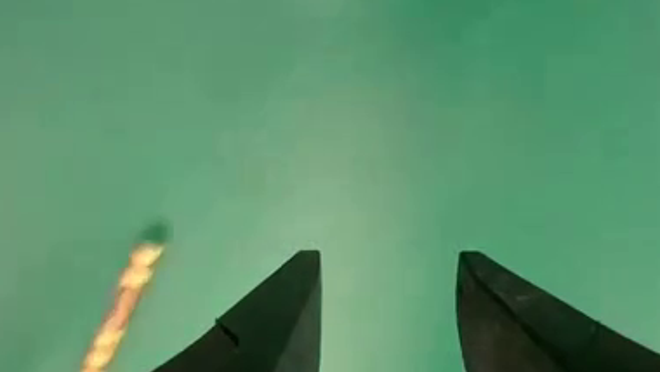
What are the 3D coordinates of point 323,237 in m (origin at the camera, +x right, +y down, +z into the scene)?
(-0.002, 0.019, 0.211)

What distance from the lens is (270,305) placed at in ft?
0.27

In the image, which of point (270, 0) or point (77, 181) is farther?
point (77, 181)

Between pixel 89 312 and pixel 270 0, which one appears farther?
pixel 89 312

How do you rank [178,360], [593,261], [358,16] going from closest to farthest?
[178,360] → [358,16] → [593,261]

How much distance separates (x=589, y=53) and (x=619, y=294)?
9.3 cm

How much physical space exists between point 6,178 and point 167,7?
9.5 centimetres

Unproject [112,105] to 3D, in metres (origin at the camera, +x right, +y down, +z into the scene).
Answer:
(-0.075, -0.028, 0.198)

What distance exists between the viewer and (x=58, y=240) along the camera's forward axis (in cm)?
22.5

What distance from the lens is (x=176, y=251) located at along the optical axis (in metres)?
0.22

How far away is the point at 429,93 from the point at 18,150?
0.15 meters

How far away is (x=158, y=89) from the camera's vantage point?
0.636ft

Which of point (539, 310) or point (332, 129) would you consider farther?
point (332, 129)

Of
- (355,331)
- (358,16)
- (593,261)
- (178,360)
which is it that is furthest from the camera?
(355,331)

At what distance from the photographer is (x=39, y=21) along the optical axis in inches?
7.43

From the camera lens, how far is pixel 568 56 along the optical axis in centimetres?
17.4

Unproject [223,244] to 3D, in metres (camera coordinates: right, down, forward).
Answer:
(-0.040, 0.022, 0.217)

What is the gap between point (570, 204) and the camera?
195mm

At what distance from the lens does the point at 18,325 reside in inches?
9.72

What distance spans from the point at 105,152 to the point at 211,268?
0.193ft

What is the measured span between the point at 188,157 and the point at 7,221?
0.08m

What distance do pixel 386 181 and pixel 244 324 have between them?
12.9cm

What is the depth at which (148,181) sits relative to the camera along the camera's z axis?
209mm
